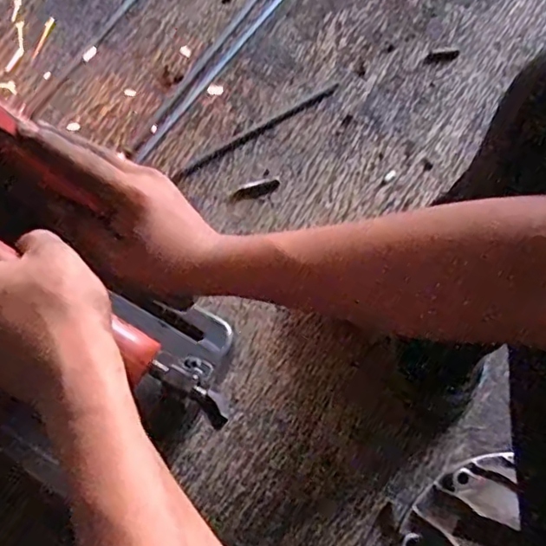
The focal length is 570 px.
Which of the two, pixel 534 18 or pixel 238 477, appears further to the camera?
pixel 534 18

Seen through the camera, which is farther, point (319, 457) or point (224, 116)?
point (224, 116)

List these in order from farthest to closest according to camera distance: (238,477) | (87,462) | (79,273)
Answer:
1. (238,477)
2. (79,273)
3. (87,462)

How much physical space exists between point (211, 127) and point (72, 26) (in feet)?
0.930

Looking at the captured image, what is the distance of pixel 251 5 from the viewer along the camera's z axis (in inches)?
35.62

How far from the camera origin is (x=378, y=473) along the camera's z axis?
0.689 meters

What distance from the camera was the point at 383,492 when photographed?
68.0cm

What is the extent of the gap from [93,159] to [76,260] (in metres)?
0.083

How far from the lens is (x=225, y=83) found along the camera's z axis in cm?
85.4

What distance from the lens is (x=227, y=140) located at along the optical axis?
0.824 m

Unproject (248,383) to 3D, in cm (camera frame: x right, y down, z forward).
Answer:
(-3.1, 13.9, 71.5)

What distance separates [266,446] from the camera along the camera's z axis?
69.3 cm

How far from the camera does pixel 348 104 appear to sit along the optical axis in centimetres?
85.2

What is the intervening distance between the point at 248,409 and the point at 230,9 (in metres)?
0.619

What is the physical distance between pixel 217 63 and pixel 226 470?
58.5 cm

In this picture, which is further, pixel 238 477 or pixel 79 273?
pixel 238 477

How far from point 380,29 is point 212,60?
0.269 m

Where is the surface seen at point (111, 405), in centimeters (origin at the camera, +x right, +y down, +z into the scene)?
(-7.7, 6.3, 27.0)

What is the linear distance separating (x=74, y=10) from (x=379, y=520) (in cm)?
85.4

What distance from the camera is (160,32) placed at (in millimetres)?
882

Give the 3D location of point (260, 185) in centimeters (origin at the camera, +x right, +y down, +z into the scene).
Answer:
(-1.8, -12.3, 79.5)

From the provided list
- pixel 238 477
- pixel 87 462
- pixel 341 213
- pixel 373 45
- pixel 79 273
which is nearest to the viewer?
pixel 87 462

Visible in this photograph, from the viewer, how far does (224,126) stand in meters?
0.832
